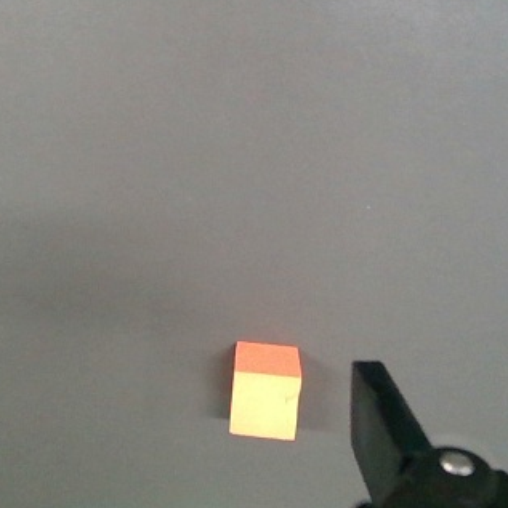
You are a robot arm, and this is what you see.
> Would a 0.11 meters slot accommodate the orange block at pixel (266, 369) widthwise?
yes
